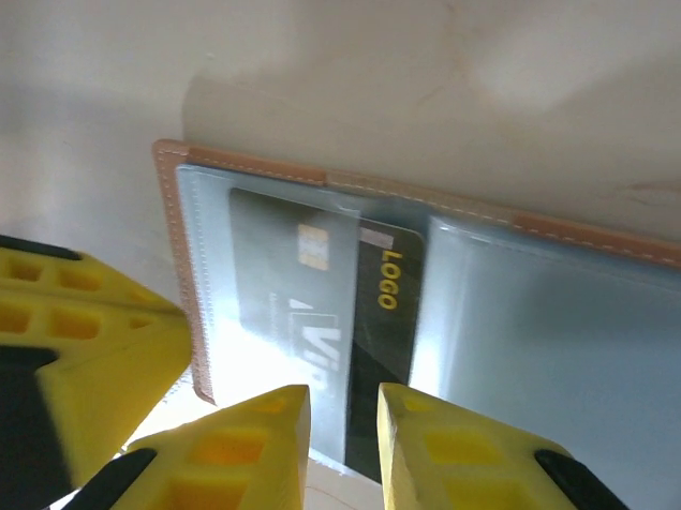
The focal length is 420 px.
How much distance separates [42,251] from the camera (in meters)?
0.114

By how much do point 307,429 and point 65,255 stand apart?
3.28 inches

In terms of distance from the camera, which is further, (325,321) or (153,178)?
(153,178)

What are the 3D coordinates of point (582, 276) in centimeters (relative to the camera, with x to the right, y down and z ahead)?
(4.4, 0.4, 7.6)

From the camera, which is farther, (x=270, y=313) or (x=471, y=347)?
(x=270, y=313)

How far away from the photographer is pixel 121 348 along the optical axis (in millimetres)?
95

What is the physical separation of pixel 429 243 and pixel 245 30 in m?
0.067

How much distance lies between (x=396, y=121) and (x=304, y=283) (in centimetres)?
4.9

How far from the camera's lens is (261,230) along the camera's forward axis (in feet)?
0.376

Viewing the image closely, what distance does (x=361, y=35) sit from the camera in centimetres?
8.6

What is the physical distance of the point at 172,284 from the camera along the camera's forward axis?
159mm

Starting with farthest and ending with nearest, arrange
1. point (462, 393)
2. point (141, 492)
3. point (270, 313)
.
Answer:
point (270, 313), point (462, 393), point (141, 492)

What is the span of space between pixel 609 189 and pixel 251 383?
0.396ft

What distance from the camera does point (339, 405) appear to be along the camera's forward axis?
126 millimetres

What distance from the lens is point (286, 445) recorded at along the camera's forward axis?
6.6cm

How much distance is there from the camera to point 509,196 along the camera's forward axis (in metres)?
0.084

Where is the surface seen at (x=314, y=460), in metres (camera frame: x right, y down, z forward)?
(-0.009, 0.071, 0.145)

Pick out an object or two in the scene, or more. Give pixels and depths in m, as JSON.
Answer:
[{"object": "card holder", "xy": [556, 330], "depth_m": 0.082}, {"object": "dark card", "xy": [289, 287], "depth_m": 0.117}]
